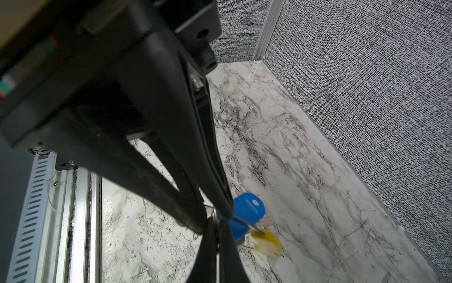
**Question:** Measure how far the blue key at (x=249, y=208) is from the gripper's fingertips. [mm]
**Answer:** The gap is 39 millimeters.

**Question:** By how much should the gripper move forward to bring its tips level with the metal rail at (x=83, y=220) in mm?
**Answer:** Approximately 159 millimeters.

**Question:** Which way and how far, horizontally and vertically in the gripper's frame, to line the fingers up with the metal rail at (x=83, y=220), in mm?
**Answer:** To line the gripper up with the metal rail at (x=83, y=220) in its own frame, it should move 279 millimeters to the left and 208 millimeters down.

